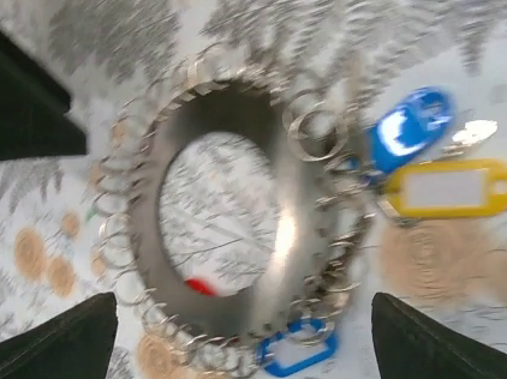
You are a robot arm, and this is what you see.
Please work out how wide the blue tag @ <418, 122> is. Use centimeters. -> 2.2
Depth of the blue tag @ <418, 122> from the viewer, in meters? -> 0.191
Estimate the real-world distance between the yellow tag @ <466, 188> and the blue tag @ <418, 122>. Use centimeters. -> 3.3
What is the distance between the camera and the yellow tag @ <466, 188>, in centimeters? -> 18.7
